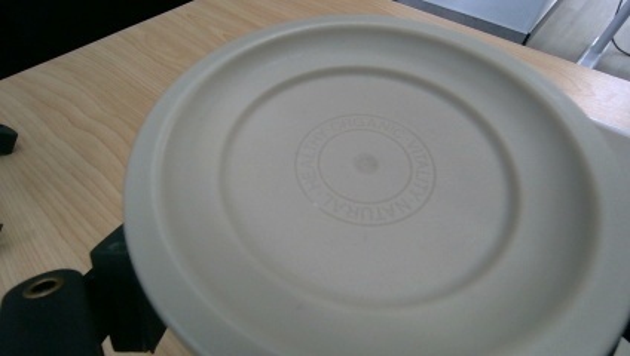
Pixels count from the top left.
Query: Give me the depth of point 598,77.
Options: 31.8 cm | 64.9 cm | 132.4 cm
Result: 31.8 cm
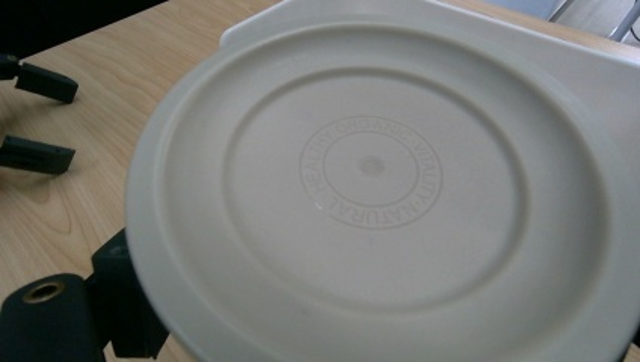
Query: Give me the depth of point 153,56.
Options: 150.1 cm | 35.7 cm | 73.2 cm | 17.4 cm
Result: 35.7 cm
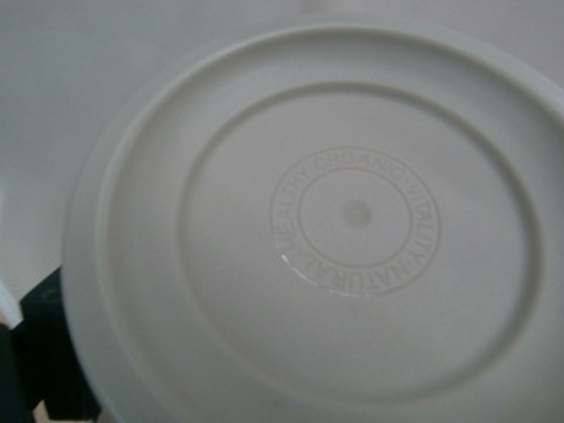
Query: Give me the depth of point 44,74.
Options: 93.3 cm | 9.5 cm | 20.3 cm | 43.6 cm
Result: 9.5 cm
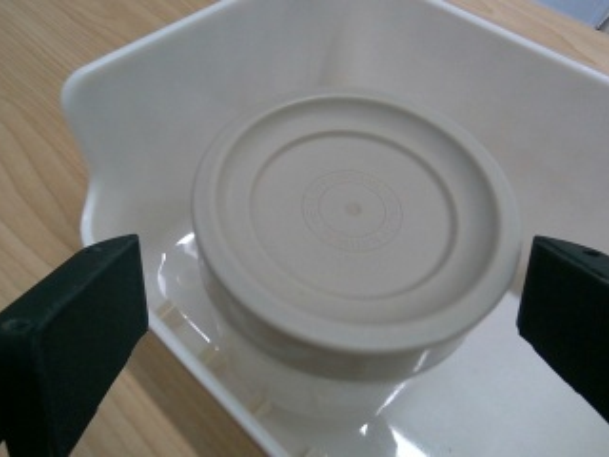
Query: Give me the depth of the flat cream lid at 354,219.
Options: 17.4 cm | 6.2 cm | 10.4 cm
Result: 10.4 cm
